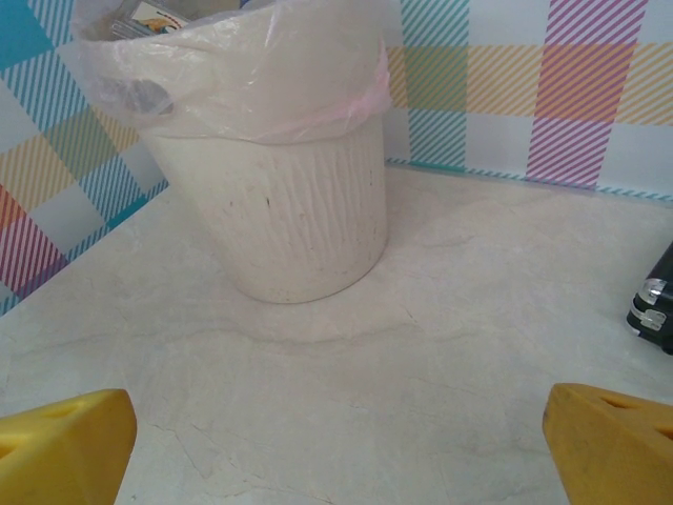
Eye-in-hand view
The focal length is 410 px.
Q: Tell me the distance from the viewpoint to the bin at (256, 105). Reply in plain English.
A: It's roughly 289 millimetres from the lens.
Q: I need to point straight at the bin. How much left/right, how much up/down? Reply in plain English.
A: 56 millimetres left and 38 millimetres up, then it's aligned.
